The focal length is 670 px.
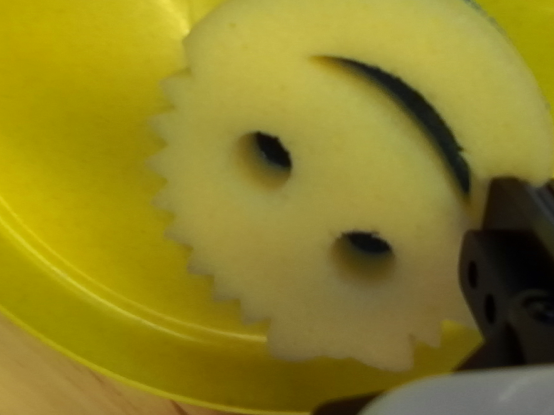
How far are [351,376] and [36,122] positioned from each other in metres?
0.135

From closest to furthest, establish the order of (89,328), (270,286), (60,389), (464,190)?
(464,190) < (270,286) < (89,328) < (60,389)

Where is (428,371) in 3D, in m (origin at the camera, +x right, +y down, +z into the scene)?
(0.050, 0.054, 0.220)

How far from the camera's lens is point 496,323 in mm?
127

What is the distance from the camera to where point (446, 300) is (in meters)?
0.168

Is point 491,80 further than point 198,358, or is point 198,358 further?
point 198,358

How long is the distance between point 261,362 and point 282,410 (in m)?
0.020

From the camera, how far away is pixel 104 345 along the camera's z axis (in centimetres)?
23.3

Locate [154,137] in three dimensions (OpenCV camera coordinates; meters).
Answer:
(-0.039, -0.022, 0.211)

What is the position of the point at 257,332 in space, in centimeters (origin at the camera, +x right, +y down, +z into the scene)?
(-0.7, 4.5, 23.9)

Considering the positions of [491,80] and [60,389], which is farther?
[60,389]

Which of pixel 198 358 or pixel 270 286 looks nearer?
pixel 270 286

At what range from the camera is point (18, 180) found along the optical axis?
0.736 feet

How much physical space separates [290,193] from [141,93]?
6.7 cm

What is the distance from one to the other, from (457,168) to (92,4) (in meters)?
0.115

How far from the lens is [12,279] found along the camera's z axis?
8.94 inches

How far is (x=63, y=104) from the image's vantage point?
0.691ft

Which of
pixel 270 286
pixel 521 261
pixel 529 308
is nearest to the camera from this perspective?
pixel 529 308

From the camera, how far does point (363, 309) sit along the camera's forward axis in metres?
0.178

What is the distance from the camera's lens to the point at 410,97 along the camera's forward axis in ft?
0.497

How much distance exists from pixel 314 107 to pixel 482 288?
5.4 cm

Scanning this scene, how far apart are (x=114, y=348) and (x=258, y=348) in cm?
5.1

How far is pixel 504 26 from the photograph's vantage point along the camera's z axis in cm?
18.4
